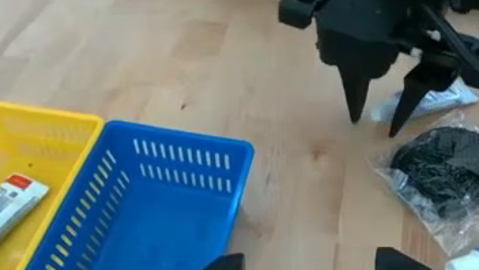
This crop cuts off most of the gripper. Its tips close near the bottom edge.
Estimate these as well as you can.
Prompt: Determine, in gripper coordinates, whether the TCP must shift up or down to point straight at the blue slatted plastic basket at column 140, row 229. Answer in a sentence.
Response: To aim directly at the blue slatted plastic basket at column 140, row 229, the end effector must shift, in its own frame, down.

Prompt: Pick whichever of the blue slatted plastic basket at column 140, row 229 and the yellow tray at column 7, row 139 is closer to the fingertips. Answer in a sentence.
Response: From the fingertips, the nearer of the blue slatted plastic basket at column 140, row 229 and the yellow tray at column 7, row 139 is the blue slatted plastic basket.

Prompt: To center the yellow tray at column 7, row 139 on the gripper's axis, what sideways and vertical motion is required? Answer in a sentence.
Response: The alignment correction needed for the yellow tray at column 7, row 139 in gripper coordinates is 0.219 m to the left and 0.030 m down.

